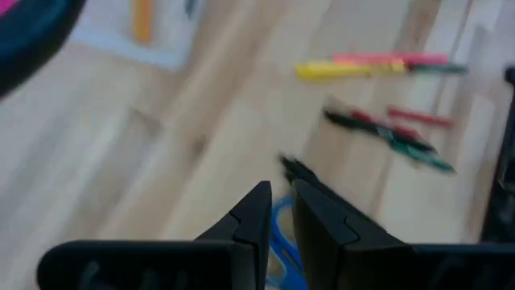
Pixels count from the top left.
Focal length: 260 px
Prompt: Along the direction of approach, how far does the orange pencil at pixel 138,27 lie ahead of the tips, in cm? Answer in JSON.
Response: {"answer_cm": 17.9}

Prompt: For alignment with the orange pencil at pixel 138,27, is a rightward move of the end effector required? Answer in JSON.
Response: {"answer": false}

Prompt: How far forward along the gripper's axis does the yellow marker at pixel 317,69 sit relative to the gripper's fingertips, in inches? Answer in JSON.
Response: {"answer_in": 7.7}

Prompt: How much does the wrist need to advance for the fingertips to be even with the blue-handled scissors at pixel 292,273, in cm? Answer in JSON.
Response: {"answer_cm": 8.8}

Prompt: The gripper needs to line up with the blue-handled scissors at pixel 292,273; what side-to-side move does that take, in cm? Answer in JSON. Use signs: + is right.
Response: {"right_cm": 2.0}

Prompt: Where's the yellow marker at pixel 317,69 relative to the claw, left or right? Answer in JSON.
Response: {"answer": "right"}

